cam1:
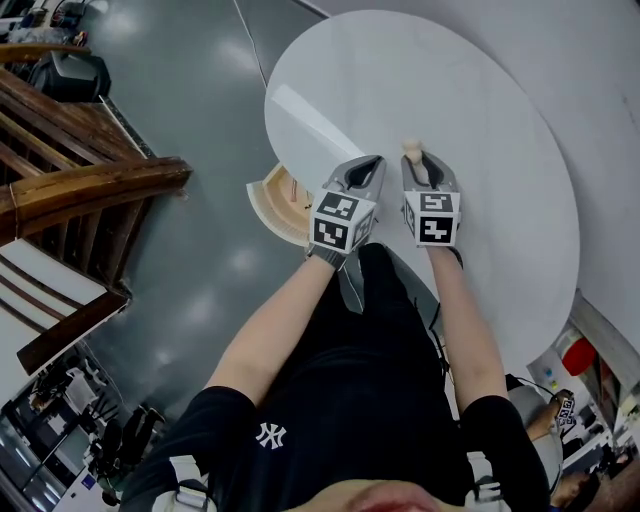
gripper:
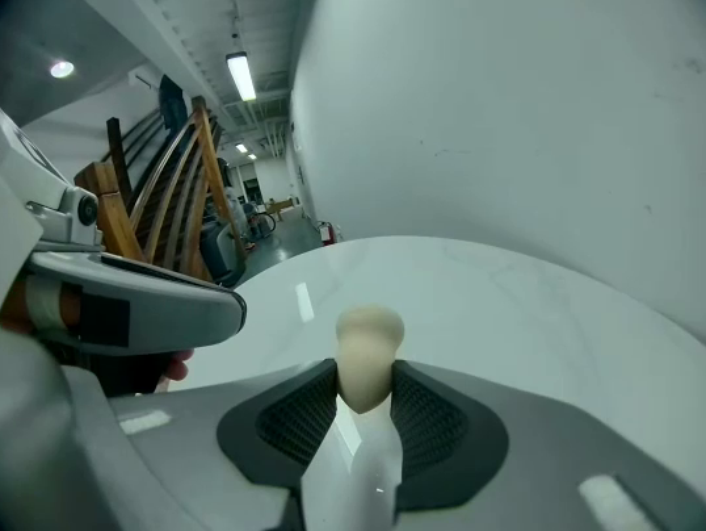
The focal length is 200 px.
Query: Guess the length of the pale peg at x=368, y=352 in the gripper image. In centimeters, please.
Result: It's 4.8 cm long.
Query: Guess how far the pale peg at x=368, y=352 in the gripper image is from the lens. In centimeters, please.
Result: It's about 8.2 cm away.
